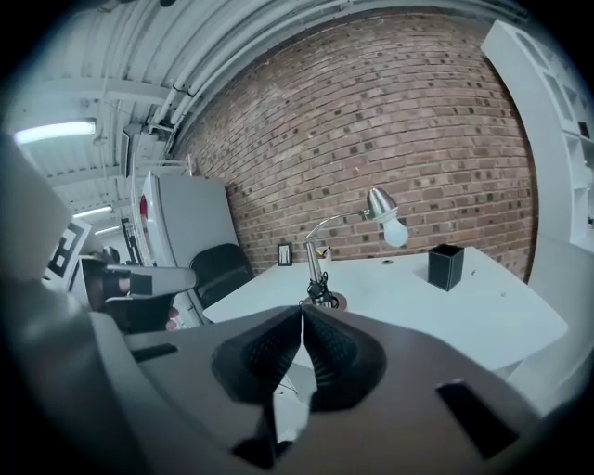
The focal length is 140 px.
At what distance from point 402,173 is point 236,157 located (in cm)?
112.8

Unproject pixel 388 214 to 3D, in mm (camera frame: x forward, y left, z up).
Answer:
(247, -174, 43)

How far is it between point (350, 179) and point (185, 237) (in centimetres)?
99.4

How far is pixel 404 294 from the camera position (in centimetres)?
37.2

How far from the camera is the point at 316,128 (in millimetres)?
669

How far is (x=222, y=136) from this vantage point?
99.4 cm

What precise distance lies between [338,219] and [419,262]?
1.478ft

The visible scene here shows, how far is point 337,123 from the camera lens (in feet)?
2.02

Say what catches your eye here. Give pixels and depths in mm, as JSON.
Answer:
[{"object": "lamp", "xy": [317, 270], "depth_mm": 373}]

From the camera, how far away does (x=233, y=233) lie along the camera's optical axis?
1.03 m

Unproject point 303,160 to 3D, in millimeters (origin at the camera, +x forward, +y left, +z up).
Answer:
(752, -19, 445)

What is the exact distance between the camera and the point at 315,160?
723 mm

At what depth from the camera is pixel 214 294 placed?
775 millimetres

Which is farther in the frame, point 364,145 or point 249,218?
point 249,218

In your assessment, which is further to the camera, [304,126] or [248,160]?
[248,160]

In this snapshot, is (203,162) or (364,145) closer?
(364,145)

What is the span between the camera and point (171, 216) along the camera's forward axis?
638mm

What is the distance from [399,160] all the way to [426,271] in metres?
0.51
